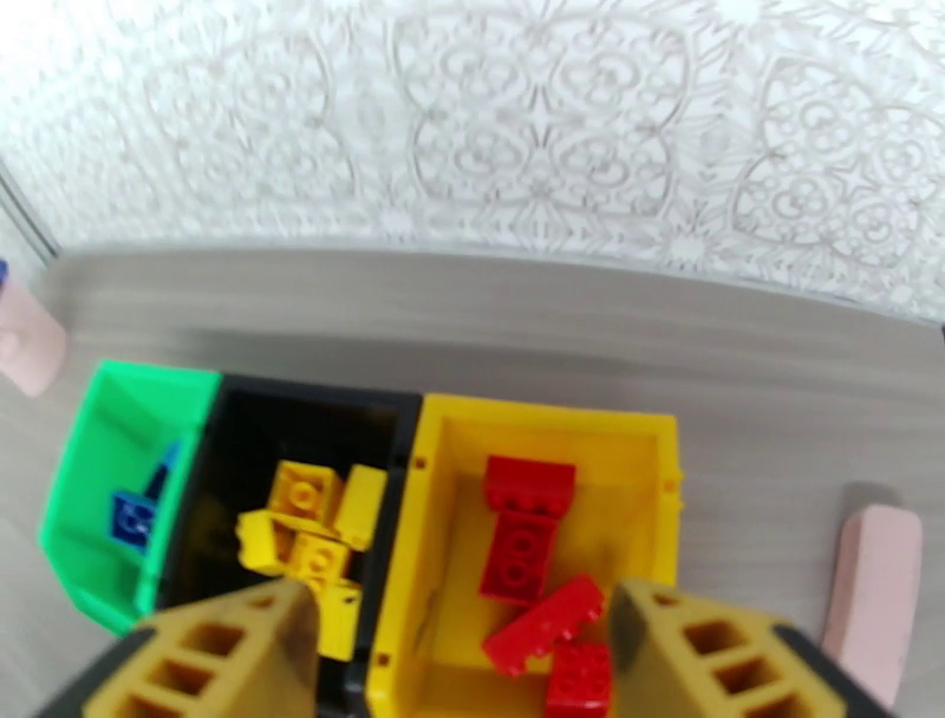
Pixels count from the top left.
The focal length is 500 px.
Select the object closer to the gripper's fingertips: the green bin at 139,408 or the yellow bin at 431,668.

the yellow bin

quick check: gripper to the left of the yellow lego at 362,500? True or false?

false

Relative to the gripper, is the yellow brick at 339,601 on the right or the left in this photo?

left

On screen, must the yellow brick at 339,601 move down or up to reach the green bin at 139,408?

up

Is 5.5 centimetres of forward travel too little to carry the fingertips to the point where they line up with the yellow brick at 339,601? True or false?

true

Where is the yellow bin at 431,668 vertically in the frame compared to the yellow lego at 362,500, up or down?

down

